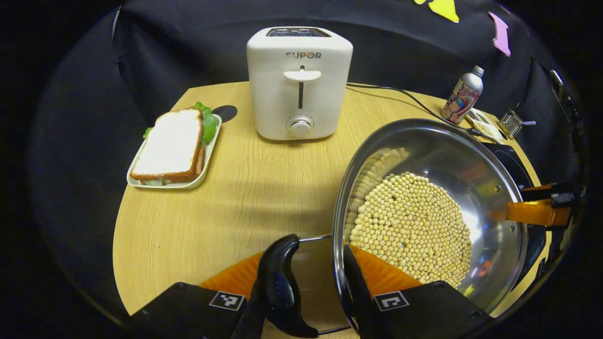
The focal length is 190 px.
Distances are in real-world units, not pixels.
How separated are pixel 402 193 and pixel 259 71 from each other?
0.217 metres

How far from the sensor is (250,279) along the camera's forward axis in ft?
0.293

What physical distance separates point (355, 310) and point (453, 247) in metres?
0.178

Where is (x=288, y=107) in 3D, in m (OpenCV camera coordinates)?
(-0.016, -0.080, 0.203)

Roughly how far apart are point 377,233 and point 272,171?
0.144 metres

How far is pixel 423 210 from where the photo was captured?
18.1 cm

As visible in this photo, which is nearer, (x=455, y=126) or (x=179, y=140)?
(x=179, y=140)

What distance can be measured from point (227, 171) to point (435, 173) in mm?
270

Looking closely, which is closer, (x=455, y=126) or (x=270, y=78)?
(x=270, y=78)

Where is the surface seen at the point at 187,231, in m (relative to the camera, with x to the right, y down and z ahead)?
(-0.128, 0.077, 0.172)

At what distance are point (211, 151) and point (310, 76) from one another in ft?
0.515

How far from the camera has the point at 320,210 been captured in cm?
20.1

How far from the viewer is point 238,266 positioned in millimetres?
105

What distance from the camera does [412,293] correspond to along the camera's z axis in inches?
2.31

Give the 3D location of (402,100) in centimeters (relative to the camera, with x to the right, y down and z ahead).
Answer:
(23.5, -18.8, 37.1)

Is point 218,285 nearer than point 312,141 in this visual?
Yes

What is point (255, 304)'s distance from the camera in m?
0.067

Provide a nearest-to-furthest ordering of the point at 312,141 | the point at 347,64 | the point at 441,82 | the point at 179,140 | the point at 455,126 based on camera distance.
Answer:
the point at 347,64 → the point at 179,140 → the point at 312,141 → the point at 455,126 → the point at 441,82

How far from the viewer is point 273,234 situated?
7.13 inches

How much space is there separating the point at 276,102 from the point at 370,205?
163 mm

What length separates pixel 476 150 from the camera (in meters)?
0.163

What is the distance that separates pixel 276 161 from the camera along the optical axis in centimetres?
23.8

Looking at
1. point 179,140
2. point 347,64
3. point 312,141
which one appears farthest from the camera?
point 312,141
